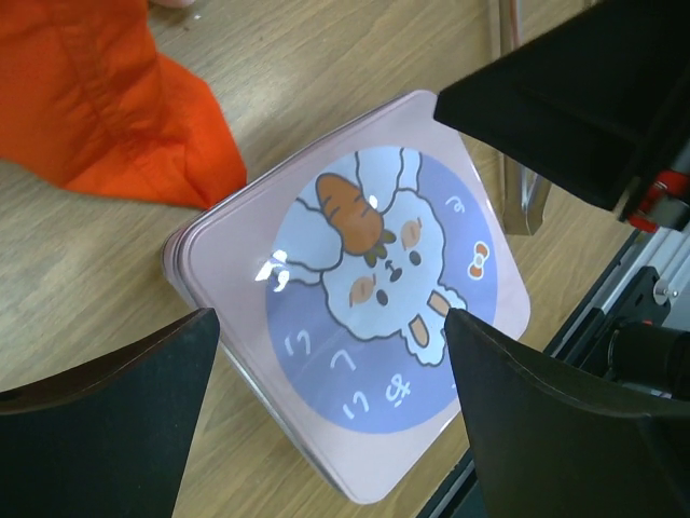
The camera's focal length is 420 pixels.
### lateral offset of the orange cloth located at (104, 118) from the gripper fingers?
Left: 9.0 cm.

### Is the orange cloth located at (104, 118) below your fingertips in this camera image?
No.

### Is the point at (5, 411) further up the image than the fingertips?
No.

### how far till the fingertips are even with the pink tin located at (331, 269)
5.6 cm.

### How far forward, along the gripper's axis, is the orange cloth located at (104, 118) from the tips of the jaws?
6.9 cm.

